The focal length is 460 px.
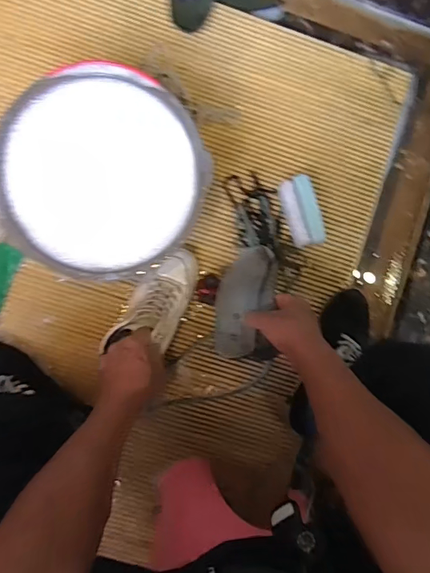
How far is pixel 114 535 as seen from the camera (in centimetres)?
72.4

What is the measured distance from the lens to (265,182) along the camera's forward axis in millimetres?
810

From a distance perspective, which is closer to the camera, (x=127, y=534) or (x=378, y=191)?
(x=127, y=534)

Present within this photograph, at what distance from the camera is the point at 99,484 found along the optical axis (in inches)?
18.06

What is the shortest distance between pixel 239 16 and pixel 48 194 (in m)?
0.476

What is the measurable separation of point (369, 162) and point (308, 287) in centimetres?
25.6

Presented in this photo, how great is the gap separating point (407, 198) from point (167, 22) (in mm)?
531

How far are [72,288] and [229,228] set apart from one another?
287 millimetres

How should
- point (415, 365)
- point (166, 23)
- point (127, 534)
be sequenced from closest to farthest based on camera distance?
point (415, 365)
point (127, 534)
point (166, 23)

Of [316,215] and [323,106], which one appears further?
[323,106]

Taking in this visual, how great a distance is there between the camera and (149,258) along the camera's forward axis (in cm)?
63.6

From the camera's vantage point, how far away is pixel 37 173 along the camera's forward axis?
653 millimetres

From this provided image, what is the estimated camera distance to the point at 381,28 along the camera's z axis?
0.841 metres

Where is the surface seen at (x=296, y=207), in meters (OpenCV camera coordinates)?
(0.139, -0.131, 0.763)

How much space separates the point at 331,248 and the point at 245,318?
0.243 meters

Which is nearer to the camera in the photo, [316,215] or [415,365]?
[415,365]

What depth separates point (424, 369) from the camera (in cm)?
55.9

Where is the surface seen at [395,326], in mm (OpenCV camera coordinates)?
(328, 74, 807)

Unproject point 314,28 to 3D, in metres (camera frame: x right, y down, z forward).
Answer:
(0.183, -0.468, 0.834)

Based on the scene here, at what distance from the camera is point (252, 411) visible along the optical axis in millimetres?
802

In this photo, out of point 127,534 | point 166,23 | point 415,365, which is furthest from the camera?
point 166,23

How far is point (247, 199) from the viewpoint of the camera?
0.805 m

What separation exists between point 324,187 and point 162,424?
50.7 cm
